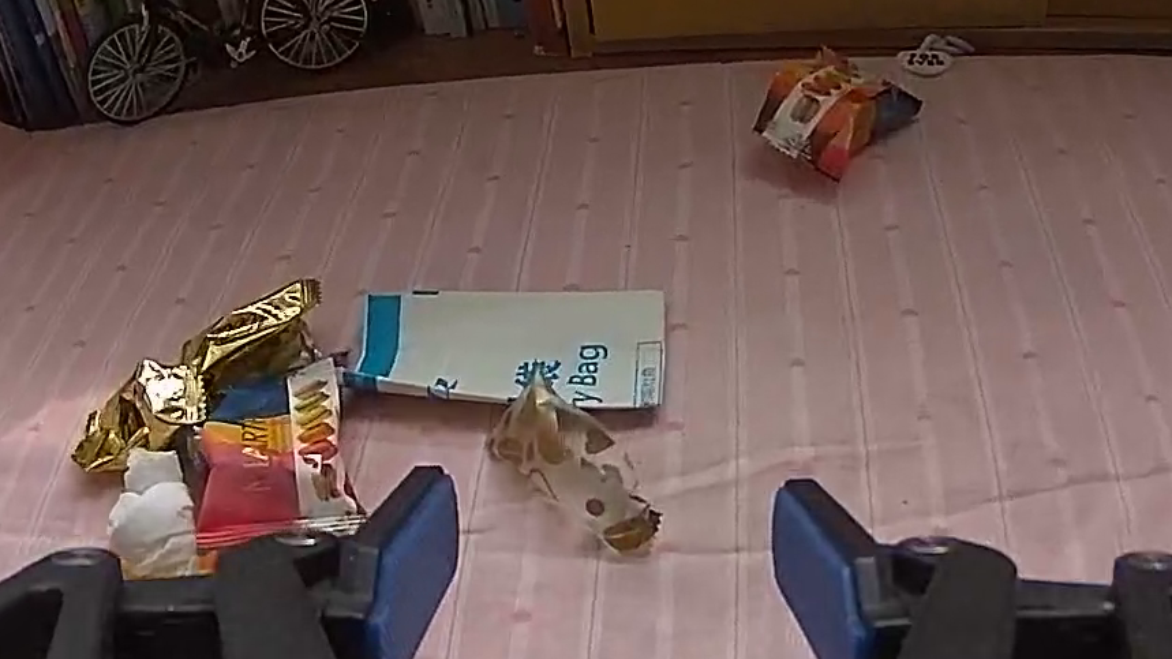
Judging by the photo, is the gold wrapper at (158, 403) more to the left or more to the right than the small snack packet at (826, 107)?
Left.
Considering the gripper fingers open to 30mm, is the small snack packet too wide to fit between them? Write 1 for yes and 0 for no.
1
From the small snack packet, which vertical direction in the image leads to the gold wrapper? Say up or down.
Down.
